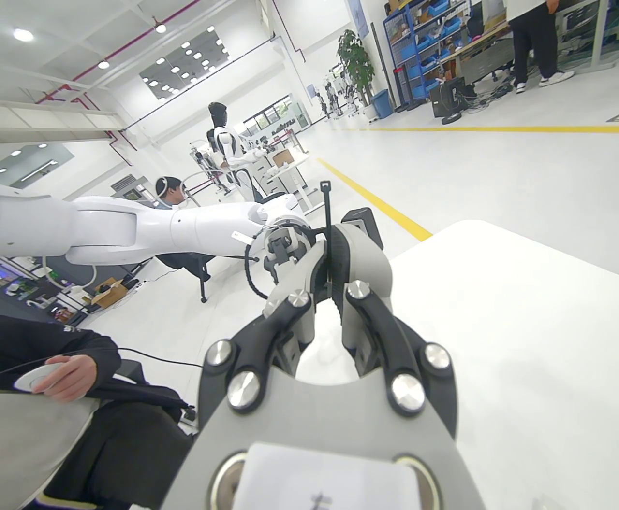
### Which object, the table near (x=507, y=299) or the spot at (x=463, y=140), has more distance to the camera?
That's the spot at (x=463, y=140).

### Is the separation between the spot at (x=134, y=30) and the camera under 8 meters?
Yes.

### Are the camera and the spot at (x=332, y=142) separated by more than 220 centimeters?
Yes.

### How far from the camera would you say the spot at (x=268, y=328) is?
Maybe 3.0 inches.

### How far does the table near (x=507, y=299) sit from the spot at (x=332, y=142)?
~214.7 inches

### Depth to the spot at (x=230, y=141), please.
The camera is 93.4 inches from the spot at (x=230, y=141).

